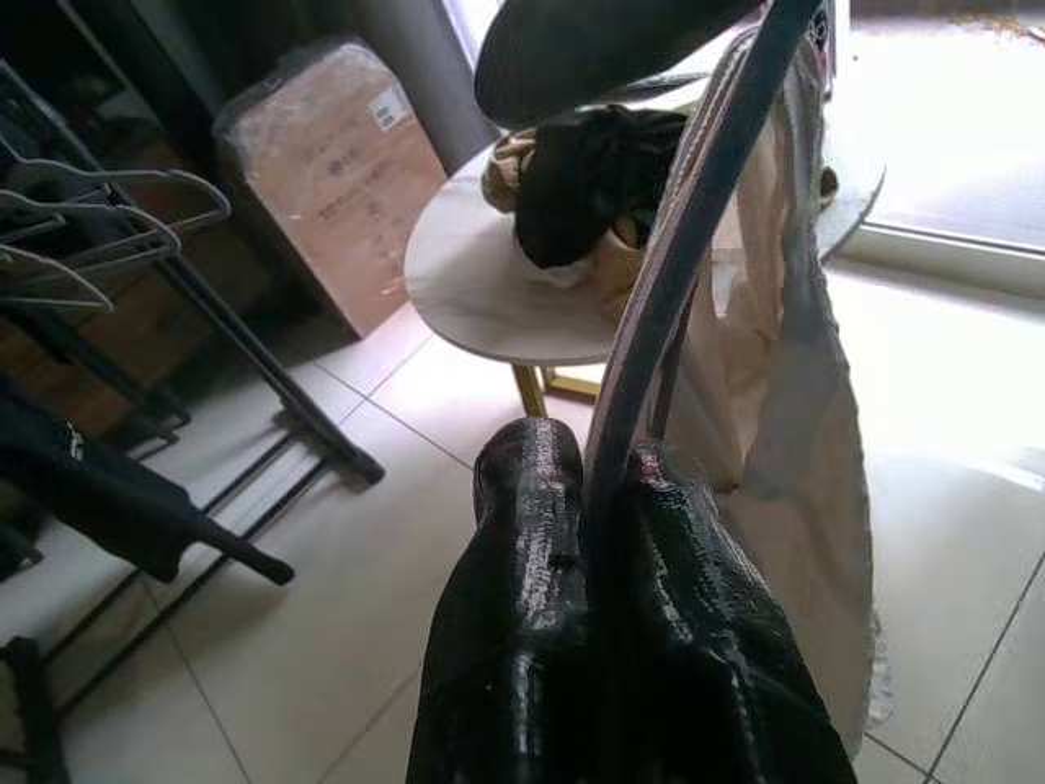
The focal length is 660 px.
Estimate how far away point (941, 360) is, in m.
0.976
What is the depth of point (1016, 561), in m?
0.787
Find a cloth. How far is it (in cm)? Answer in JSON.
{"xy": [103, 494], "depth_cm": 85.0}
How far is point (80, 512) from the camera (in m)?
0.852
